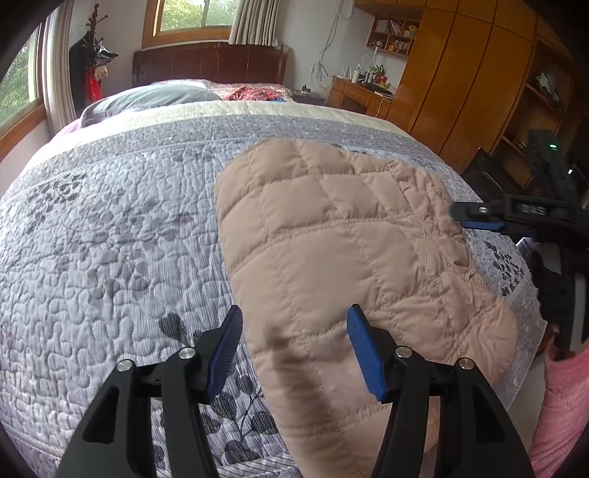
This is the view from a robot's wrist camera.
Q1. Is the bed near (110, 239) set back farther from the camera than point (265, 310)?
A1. Yes.

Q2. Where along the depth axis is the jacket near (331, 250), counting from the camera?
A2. 0.150 m.

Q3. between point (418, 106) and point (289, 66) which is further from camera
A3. Point (289, 66).

